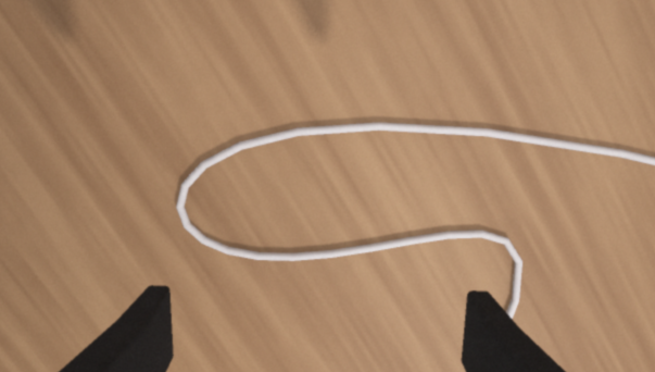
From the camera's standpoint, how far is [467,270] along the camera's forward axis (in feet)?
0.73

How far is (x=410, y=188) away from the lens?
21.2 centimetres

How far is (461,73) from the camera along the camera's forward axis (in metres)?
0.20

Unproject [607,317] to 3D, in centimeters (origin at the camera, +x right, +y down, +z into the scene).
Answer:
(11.9, 5.5, 23.0)

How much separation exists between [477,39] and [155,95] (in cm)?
12.3

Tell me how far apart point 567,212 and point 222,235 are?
140 mm

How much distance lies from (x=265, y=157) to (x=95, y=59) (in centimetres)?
7.3

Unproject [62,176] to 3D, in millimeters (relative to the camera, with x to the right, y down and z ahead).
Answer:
(-103, -4, 206)

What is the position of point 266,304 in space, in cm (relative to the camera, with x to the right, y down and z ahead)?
(-2.5, 4.9, 22.3)

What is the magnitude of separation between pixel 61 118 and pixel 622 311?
0.24 meters

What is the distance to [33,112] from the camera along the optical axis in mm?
199

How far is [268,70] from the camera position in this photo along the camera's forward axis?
198mm

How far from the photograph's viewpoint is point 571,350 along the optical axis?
0.765 ft

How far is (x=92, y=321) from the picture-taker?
22.2cm

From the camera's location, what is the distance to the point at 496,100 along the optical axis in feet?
0.67

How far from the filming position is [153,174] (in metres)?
0.21
